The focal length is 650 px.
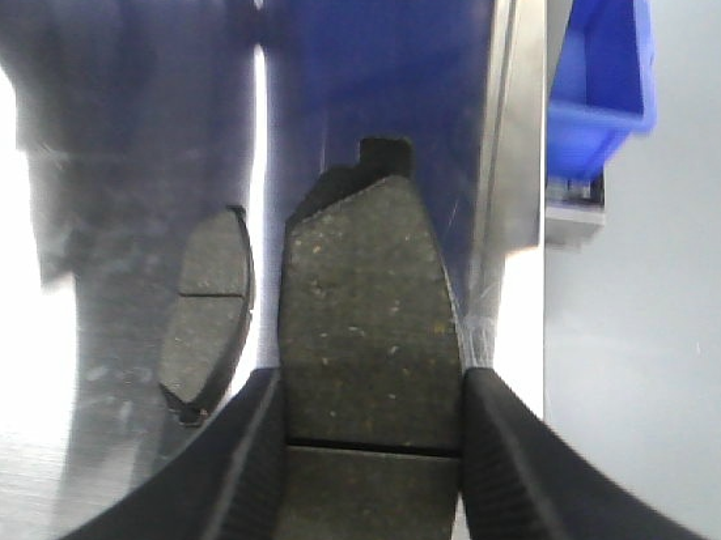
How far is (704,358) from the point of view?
113.0cm

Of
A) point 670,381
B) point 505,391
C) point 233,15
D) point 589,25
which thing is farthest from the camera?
point 589,25

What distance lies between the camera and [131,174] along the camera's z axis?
37.9 centimetres

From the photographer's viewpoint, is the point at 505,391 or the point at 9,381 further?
the point at 9,381

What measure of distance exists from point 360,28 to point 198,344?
234 mm

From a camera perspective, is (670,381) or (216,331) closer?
(216,331)

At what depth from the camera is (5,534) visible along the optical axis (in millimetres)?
293

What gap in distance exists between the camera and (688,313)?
117.0 cm

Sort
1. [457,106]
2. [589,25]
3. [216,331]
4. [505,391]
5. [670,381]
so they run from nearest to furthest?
[505,391]
[216,331]
[457,106]
[670,381]
[589,25]

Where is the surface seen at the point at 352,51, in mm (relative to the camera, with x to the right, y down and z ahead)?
(-5, -141, 414)

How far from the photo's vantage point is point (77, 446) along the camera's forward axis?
1.016 feet

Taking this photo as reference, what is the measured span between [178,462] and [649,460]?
1.132 m

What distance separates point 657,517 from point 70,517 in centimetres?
28.9

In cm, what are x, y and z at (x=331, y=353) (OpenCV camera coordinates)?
(-0.5, 1.5, 11.9)

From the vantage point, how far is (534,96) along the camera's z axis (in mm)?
387

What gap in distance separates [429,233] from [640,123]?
91.8 cm

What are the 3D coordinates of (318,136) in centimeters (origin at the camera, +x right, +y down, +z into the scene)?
(-2.5, -8.0, 38.4)

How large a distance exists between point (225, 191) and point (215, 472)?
302mm

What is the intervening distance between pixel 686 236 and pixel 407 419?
4.234 feet

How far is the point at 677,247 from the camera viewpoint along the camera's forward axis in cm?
123.2

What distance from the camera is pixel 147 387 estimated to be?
1.052 ft

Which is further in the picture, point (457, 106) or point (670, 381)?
point (670, 381)

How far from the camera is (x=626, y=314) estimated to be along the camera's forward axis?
1173 mm
